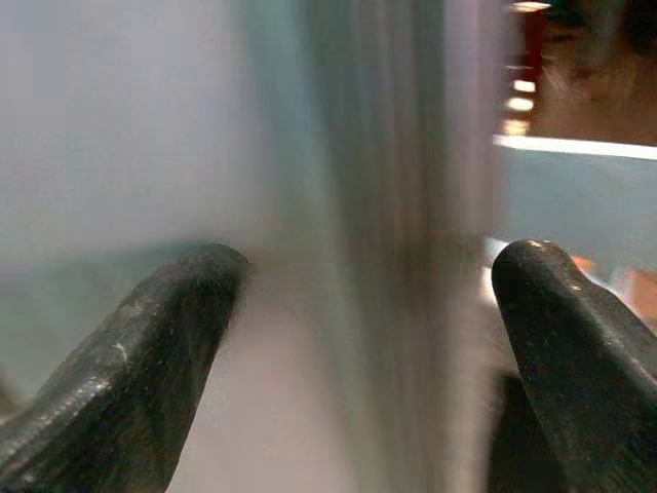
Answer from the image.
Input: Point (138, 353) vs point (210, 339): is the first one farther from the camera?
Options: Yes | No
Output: No
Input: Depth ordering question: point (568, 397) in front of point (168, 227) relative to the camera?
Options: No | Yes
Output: Yes
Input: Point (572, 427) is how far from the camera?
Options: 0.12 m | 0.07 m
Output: 0.07 m
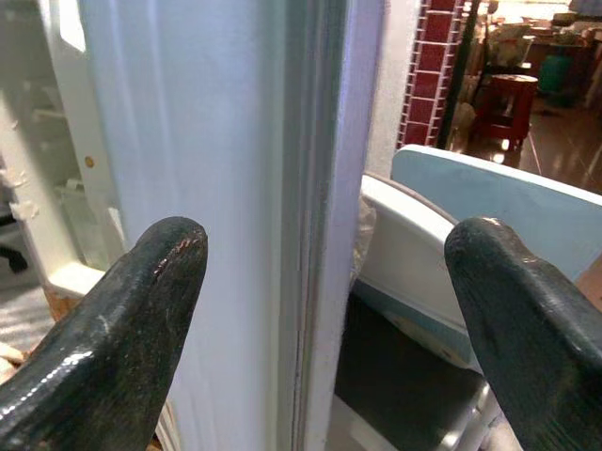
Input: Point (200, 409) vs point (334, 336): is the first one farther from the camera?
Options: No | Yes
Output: Yes
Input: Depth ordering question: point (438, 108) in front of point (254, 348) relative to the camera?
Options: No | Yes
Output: No
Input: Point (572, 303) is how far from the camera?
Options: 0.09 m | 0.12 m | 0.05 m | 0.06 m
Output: 0.06 m
